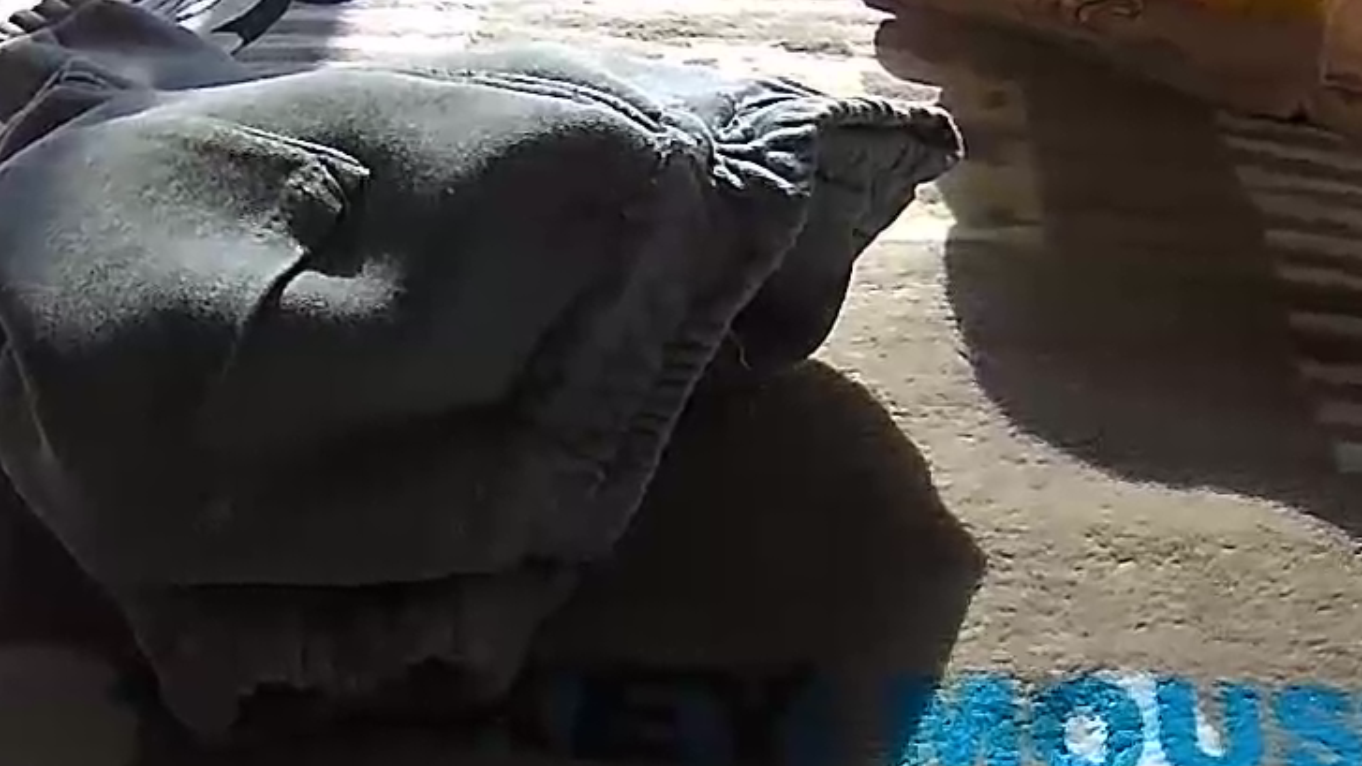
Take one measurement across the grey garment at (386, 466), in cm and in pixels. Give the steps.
True size ≈ 15.2 cm
Edges: (357, 699), (437, 62)
Apparent size = √((437 - 357)² + (699 - 62)²) = 642 px
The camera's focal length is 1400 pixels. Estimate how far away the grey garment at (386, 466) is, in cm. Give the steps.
Depth = focal length · true size / apparent size = 1400 · 15.2 / 642 = 33.1 cm
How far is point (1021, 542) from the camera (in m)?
0.35
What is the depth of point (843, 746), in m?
0.31
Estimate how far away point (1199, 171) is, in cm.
47.0
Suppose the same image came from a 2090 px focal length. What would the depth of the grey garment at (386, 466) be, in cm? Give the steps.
Depth = focal length · true size / apparent size = 2090 · 15.2 / 642 = 49.5 cm
